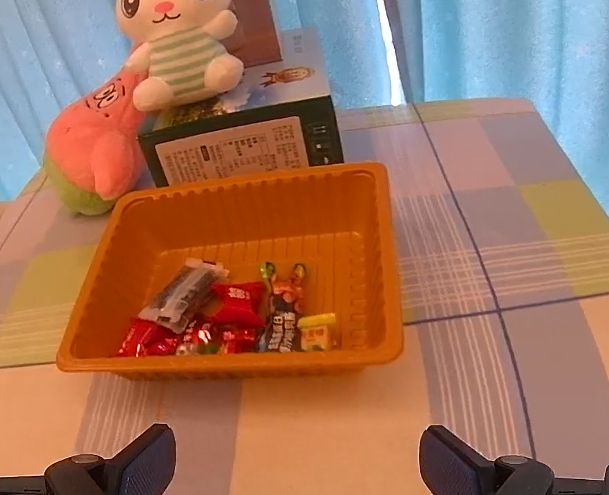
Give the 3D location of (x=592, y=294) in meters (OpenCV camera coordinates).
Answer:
(0.256, 0.035, 0.406)

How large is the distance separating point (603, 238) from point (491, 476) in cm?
45.0

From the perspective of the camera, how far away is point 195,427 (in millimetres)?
382

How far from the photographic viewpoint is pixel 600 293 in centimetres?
40.5

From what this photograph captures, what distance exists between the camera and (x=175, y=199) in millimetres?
503

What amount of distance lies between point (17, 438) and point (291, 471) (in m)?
0.26

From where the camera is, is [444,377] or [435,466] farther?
[444,377]

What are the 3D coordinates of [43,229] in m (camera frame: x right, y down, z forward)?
(-0.356, -0.033, 0.644)

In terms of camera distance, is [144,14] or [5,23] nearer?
[144,14]

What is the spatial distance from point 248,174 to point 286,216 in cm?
5.6

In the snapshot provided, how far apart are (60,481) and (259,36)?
56.7 cm

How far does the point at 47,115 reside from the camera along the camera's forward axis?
1.01 m

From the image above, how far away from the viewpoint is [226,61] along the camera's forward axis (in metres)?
0.48

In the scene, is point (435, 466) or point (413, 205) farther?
point (413, 205)

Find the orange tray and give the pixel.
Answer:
(229, 368)

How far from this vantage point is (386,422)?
1.174 ft

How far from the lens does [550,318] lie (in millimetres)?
398

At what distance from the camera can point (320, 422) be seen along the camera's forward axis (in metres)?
0.37
